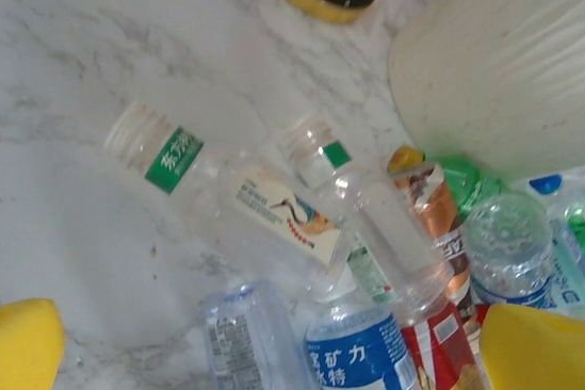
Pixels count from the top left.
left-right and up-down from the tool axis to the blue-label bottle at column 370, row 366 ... 6 cm right and 14 cm down
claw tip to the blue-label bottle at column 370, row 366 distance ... 18 cm
